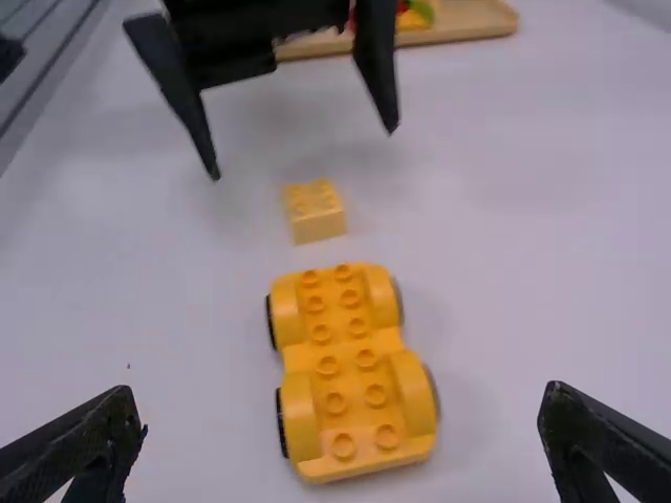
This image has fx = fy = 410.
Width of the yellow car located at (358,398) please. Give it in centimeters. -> Roughly 5 centimeters.
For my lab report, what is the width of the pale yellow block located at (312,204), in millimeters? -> Roughly 33 millimeters.
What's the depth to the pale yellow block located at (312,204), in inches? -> Roughly 10 inches.
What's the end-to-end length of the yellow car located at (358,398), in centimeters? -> Roughly 9 centimeters.
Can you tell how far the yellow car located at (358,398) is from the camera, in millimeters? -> Roughly 157 millimeters.
